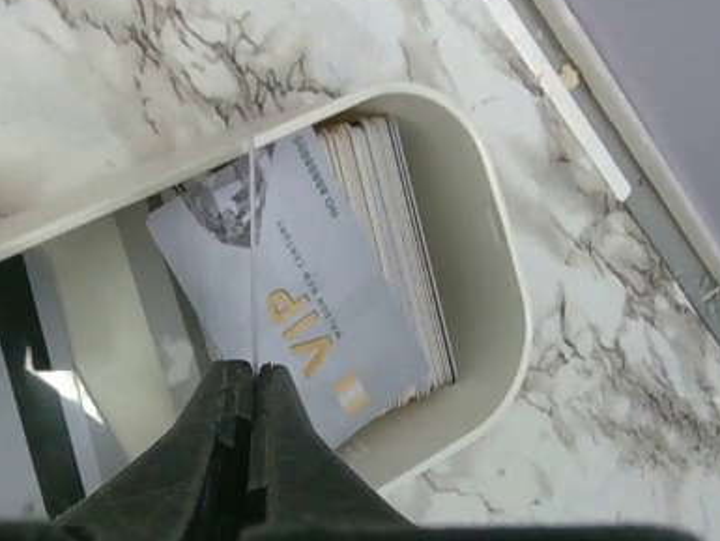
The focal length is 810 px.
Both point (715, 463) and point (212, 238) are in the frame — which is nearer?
point (212, 238)

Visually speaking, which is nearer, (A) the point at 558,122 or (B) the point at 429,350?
(B) the point at 429,350

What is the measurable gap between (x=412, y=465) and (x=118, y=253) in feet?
0.361

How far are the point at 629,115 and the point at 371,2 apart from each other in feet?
0.476

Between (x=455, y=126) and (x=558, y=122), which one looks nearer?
(x=455, y=126)

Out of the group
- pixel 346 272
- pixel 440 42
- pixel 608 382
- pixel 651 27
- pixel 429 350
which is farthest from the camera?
pixel 608 382

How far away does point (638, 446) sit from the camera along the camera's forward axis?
1.289 feet

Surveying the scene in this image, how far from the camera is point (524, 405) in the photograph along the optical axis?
0.352 m

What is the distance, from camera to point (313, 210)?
217 millimetres

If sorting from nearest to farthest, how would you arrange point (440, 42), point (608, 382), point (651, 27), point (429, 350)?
point (429, 350) → point (440, 42) → point (651, 27) → point (608, 382)

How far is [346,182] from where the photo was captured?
0.737ft

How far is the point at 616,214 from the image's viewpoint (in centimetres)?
37.6

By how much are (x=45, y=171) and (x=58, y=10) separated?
0.049 meters

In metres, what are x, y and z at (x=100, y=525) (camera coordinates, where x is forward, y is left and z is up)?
(0.074, 0.025, -0.024)

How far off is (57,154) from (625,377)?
0.271 m

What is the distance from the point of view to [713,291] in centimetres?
42.2

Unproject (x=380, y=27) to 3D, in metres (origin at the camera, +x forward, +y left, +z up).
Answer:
(0.300, -0.007, 0.089)

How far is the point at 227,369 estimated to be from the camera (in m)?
0.137

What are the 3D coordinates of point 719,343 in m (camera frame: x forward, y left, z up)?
(0.423, -0.179, -0.037)

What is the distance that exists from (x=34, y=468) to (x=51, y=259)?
0.209 ft

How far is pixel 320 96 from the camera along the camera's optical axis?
289mm

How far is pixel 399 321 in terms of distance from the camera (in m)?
0.237

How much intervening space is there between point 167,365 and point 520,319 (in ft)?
0.368
